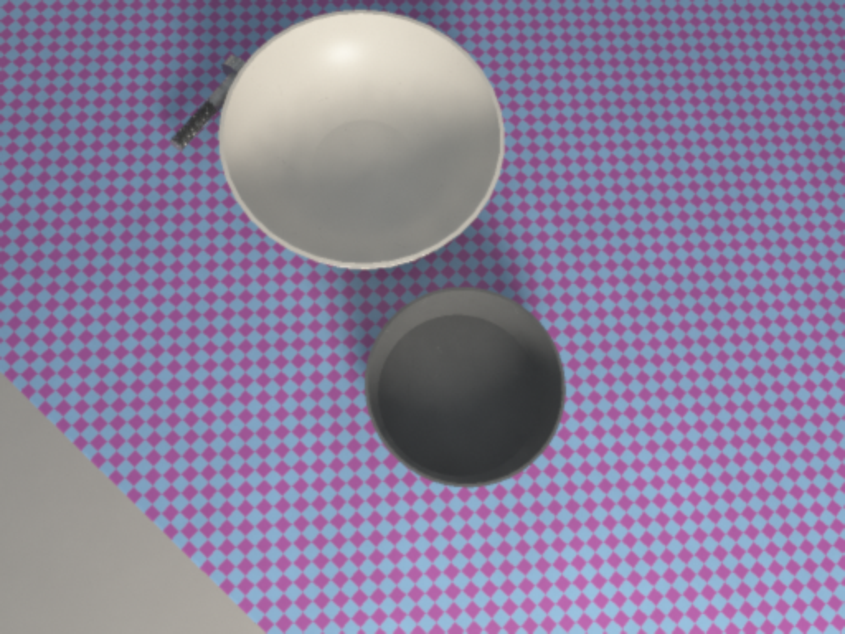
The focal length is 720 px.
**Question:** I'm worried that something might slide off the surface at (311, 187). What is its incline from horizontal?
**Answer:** 7°

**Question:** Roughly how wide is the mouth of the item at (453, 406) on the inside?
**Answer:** 5 inches

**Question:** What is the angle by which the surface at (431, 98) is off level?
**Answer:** 41°

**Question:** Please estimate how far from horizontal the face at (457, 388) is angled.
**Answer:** 0°

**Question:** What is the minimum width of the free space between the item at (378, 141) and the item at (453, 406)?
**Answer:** 1 inch

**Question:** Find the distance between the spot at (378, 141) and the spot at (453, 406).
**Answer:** 8 inches

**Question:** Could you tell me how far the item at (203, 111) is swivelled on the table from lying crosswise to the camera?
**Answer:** 55°

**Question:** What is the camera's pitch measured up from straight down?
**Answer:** 15°

